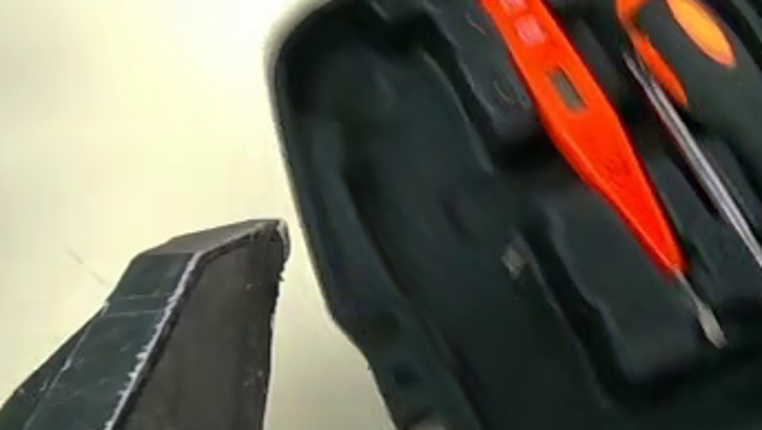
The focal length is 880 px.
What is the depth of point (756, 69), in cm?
23.3
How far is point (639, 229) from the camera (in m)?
0.21
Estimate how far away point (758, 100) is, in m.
0.23
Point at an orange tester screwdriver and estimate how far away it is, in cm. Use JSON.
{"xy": [574, 125], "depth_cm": 22.9}
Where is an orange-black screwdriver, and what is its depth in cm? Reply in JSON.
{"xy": [698, 54], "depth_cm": 23.6}
